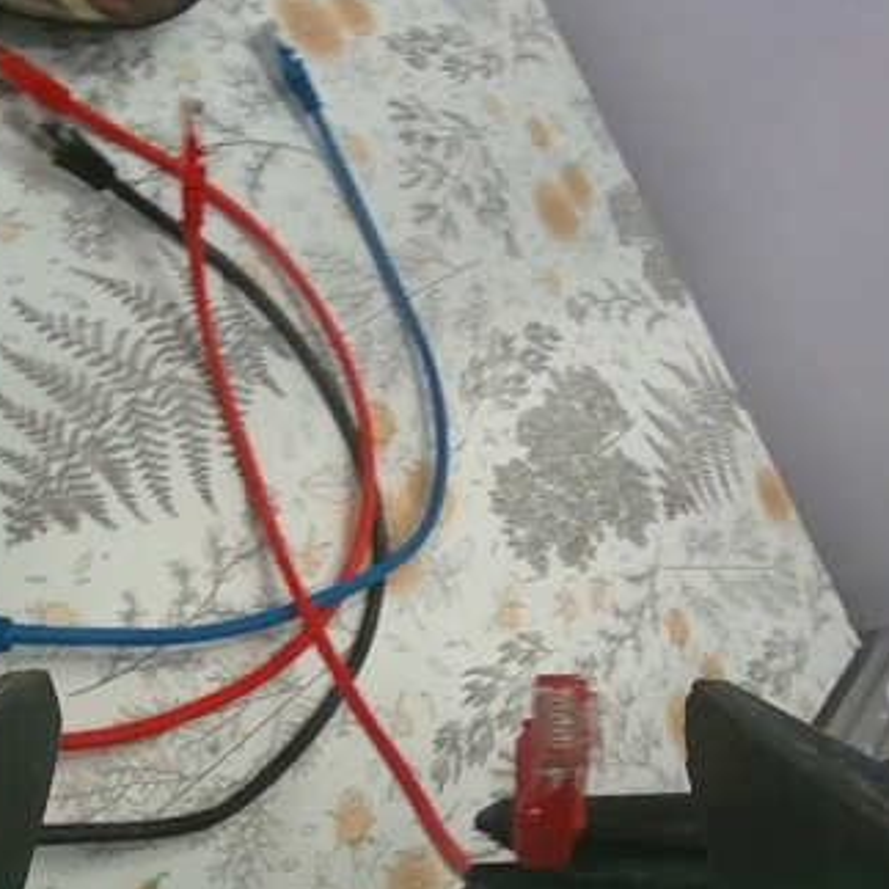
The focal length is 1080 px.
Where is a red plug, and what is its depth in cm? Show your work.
Location: (554, 750)
Edge pixels: (514, 767), (588, 776)
Size in pixels = √((588 - 514)² + (776 - 767)²) = 75 px
Physical size ≈ 1.0 cm
Distance = focal length × physical size / size in pixels = 1080 × 1.0 / 75 = 14.4 cm
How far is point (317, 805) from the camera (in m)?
0.39
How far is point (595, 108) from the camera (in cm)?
70.5
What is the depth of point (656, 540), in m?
0.60
